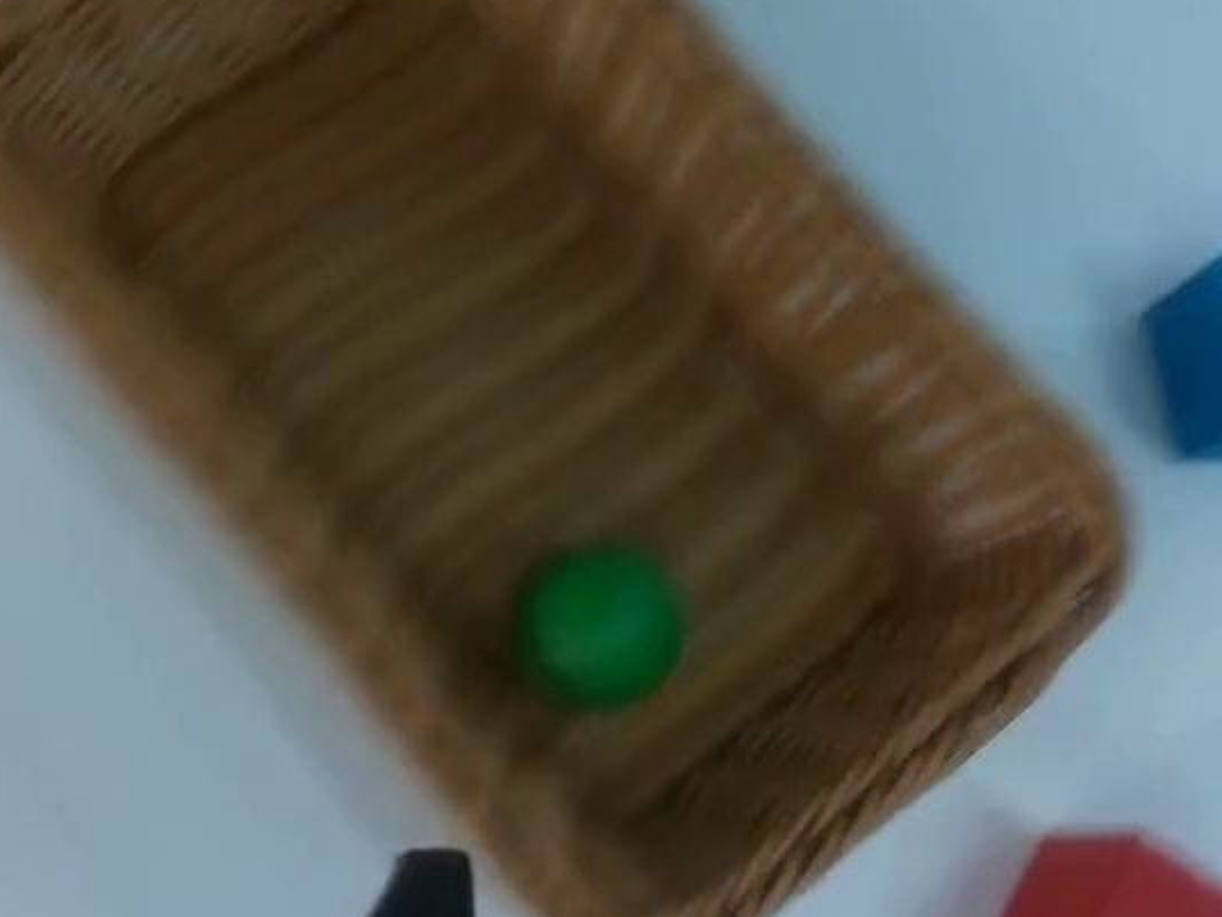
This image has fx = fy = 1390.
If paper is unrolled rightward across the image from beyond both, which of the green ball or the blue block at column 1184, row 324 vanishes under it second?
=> the blue block
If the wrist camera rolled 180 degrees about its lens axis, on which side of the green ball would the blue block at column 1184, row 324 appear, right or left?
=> left
